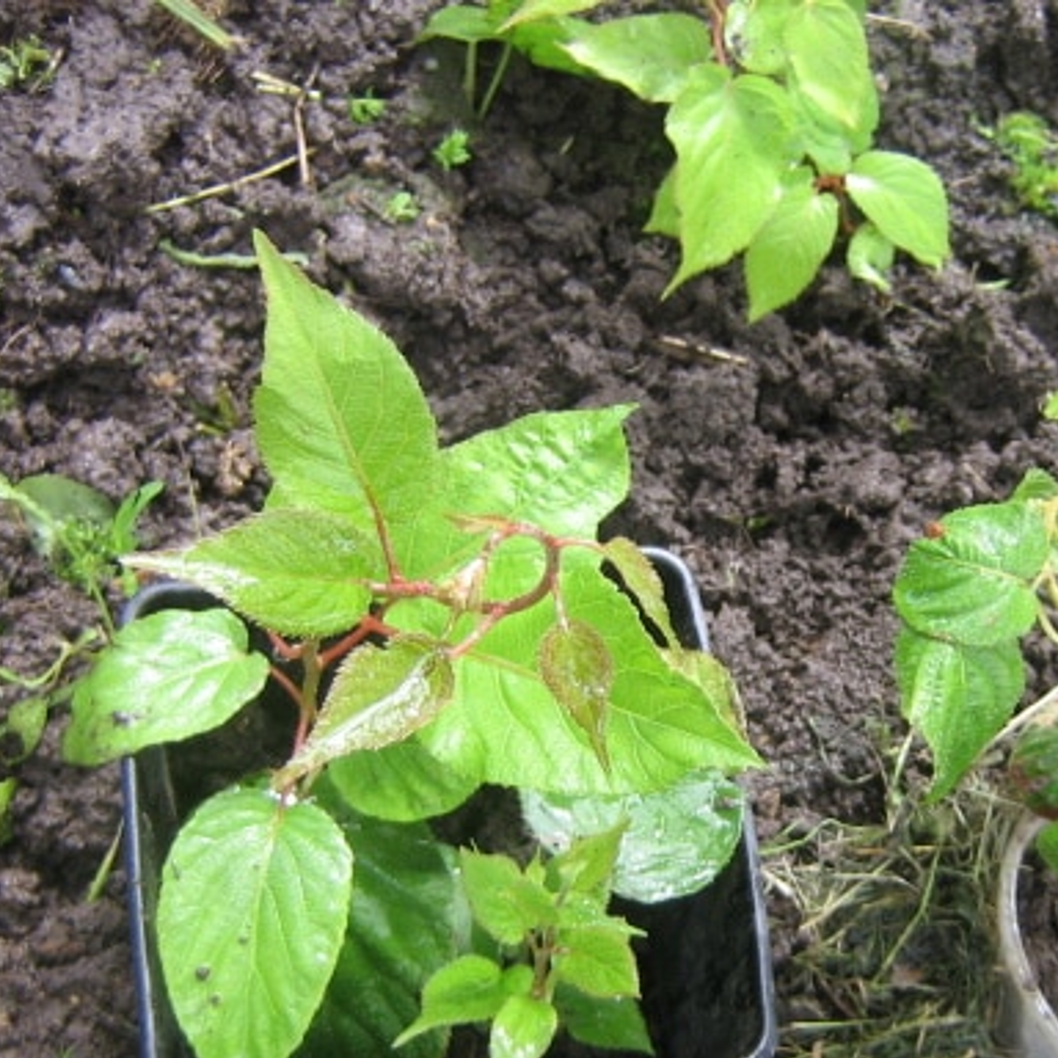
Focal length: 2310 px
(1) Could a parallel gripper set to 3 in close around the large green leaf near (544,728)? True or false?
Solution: True.
